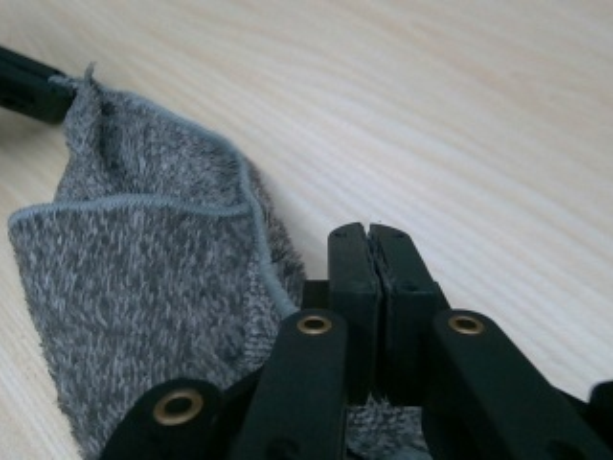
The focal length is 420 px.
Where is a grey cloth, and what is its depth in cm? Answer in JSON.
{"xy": [161, 271], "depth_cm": 19.0}
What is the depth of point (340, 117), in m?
0.236
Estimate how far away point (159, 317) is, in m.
0.184
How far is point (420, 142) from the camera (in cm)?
22.6
